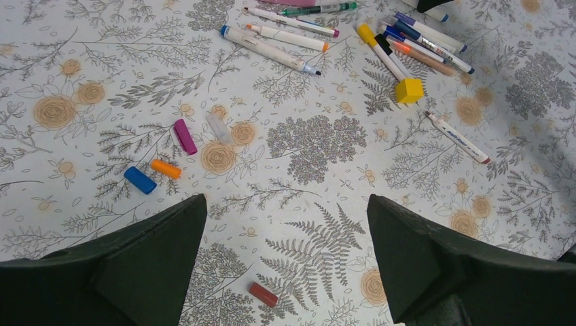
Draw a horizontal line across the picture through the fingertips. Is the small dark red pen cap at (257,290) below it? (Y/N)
Y
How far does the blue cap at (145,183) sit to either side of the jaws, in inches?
left: 5.9
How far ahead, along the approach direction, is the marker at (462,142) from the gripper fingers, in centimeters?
20.3
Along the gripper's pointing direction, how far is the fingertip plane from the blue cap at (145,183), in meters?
0.101
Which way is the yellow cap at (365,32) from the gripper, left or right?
right
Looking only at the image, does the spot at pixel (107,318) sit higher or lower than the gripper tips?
lower
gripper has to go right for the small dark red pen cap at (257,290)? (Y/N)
N
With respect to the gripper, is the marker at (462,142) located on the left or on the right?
right
